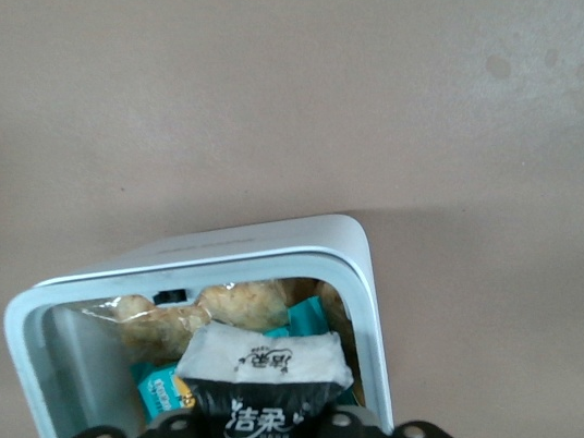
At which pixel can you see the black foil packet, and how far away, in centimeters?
(267,390), 11.4 centimeters

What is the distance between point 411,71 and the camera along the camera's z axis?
0.772 ft

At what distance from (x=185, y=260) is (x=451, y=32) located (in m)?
0.19

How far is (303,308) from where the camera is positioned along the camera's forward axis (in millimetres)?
184

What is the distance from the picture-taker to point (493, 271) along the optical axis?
24.6 cm

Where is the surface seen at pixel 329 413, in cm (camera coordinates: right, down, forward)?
(1.1, 5.6, 11.9)

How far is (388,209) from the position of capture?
9.85 inches

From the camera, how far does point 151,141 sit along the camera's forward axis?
0.876ft

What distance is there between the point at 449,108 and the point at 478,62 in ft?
0.09

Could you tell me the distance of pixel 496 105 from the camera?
23.1cm

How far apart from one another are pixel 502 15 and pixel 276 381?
0.22 meters

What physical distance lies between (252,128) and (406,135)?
0.09m

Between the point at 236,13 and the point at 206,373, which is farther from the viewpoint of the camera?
the point at 236,13

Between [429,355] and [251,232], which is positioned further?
[429,355]

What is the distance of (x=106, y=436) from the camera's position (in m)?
0.11

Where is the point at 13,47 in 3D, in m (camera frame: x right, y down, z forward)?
(-0.177, -0.109, 0.272)

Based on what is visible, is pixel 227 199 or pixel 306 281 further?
pixel 227 199

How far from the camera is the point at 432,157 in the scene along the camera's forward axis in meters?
0.24
